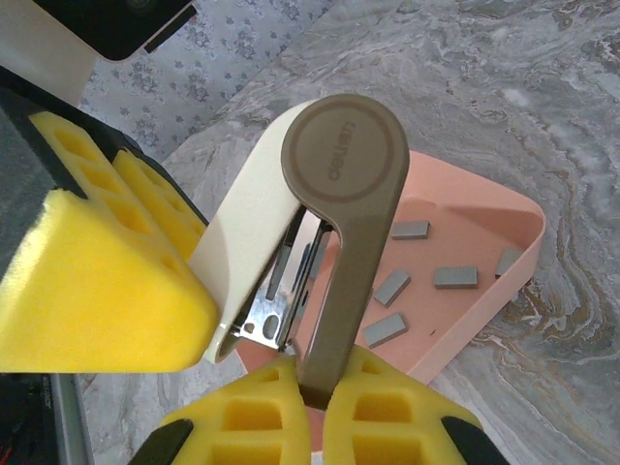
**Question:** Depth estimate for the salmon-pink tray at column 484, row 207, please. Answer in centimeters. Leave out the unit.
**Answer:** 24.0

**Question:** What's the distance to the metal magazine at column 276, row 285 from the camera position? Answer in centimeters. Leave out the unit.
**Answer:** 8.5

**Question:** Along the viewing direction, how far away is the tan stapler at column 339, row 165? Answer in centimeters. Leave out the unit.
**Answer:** 7.4

